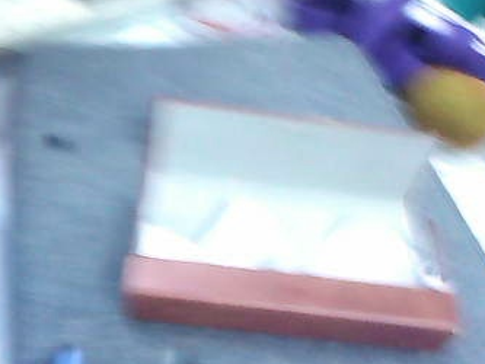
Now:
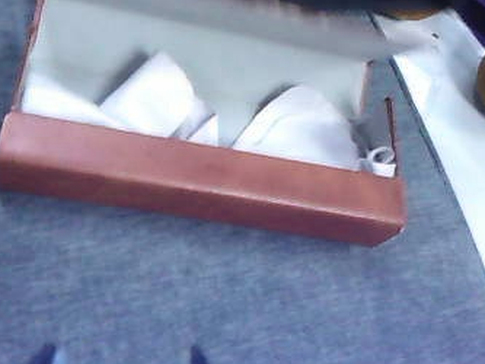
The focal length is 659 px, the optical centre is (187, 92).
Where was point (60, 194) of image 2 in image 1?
[172, 319]
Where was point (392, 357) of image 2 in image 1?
out of view
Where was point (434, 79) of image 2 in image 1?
out of view
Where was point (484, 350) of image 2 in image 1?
out of view
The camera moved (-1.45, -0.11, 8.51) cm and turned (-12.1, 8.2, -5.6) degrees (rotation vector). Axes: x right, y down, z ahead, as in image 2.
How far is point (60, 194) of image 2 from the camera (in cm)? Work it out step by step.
Same point in image 1: (172, 319)
Lens distortion: small
Corrected for the turn = (172, 319) rotated by (12.1, -8.2, 5.6) degrees = (65, 167)
Shift in y = 167 - 194 = -27 px
Pixels from centre = 167 - 92 = 75 px
Depth = (focal length * move down - pixels from centre * move ahead) / shift = (659 * (-0.11) - 75 * 8.51) / (-27) = (-72.49 - 638.25) / (-27) = -710.74 / (-27) = 26.3 cm
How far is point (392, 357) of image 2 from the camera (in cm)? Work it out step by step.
Same point in image 1: out of view, so can't triangulate
Depth by eye ≈ 27.0 cm
